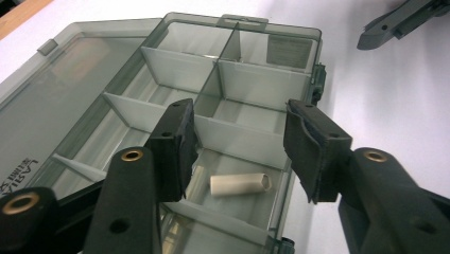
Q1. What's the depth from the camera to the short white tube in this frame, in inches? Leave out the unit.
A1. 5.7

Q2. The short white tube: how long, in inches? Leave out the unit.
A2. 1.5

